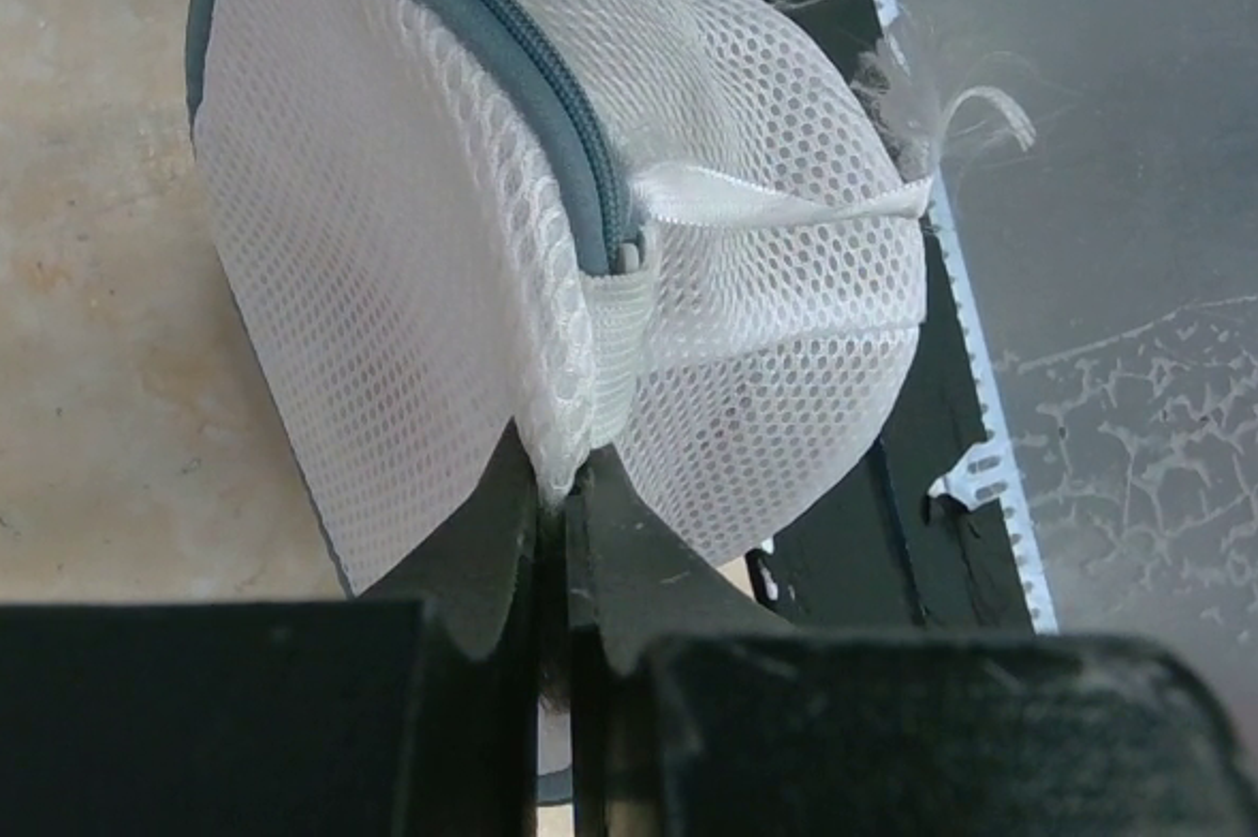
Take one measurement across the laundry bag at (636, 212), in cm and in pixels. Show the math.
Physical size ≈ 15.1 cm
Opposite edges: (219, 245), (928, 190)
Size in pixels = √((928 - 219)² + (245 - 190)²) = 711 px
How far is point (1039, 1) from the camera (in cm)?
42.6
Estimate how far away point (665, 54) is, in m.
0.152
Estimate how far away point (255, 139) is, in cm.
17.1
